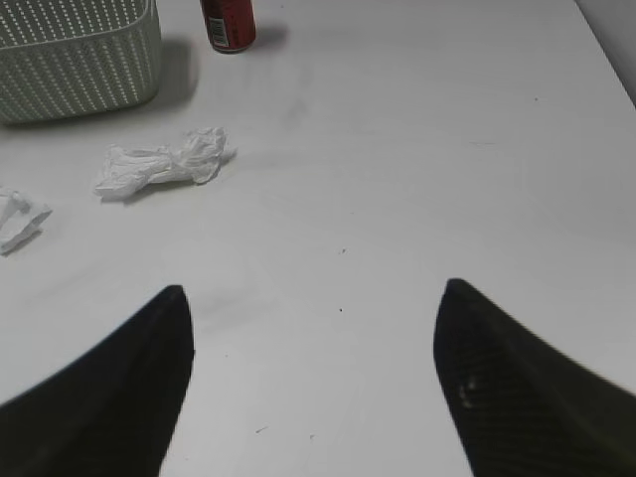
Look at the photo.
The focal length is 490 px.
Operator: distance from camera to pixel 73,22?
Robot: 542 mm.
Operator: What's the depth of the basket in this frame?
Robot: 427 mm.
